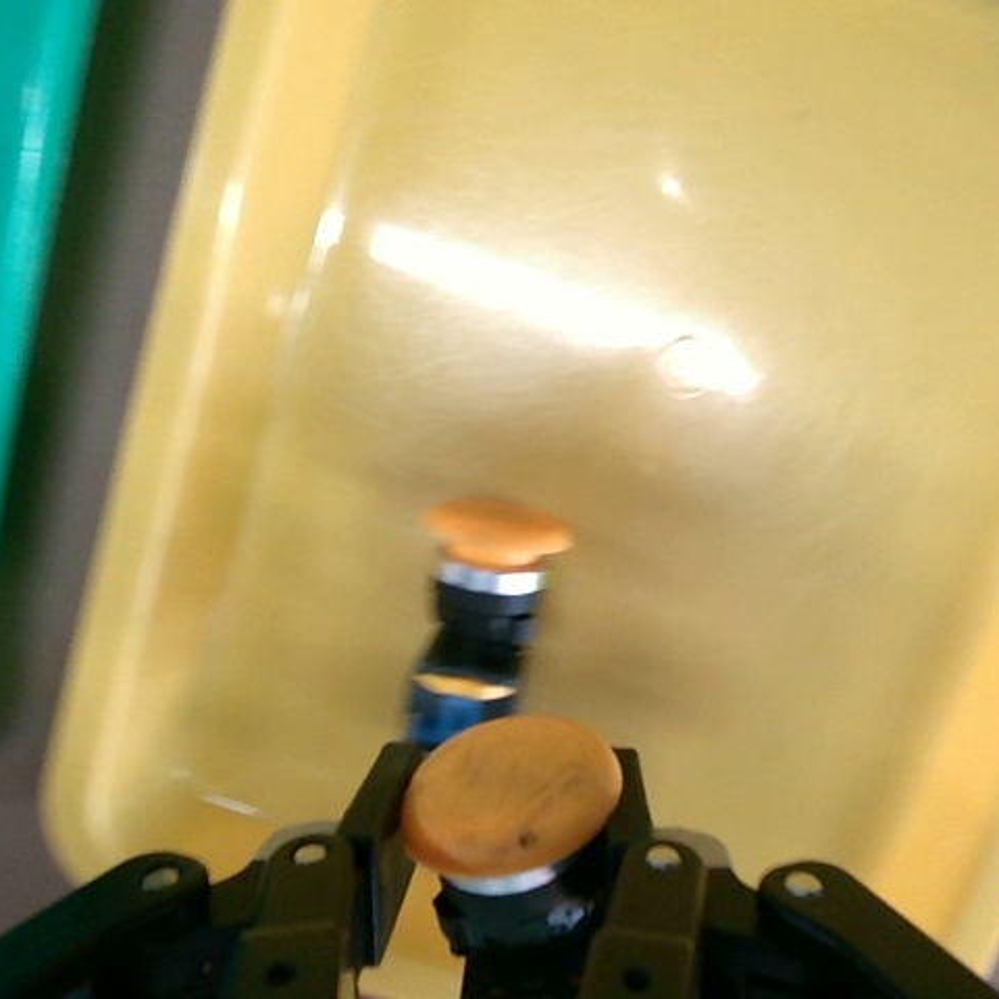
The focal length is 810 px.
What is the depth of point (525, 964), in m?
0.130
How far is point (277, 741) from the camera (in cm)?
24.5
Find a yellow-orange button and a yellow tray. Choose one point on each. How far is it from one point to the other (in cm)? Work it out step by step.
Yellow-orange button: pixel (523, 789), depth ≈ 13.5 cm
Yellow tray: pixel (827, 302), depth ≈ 22.0 cm
Gap in the image plane ≈ 13.0 cm
Depth gap = 22.0 - 13.5 = 8.5 cm
Straight-line distance = sqrt(gap in the image plane^2 + depth gap^2) = sqrt(13.0^2 + 8.5^2) = 15.5 cm
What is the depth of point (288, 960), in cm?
8.9
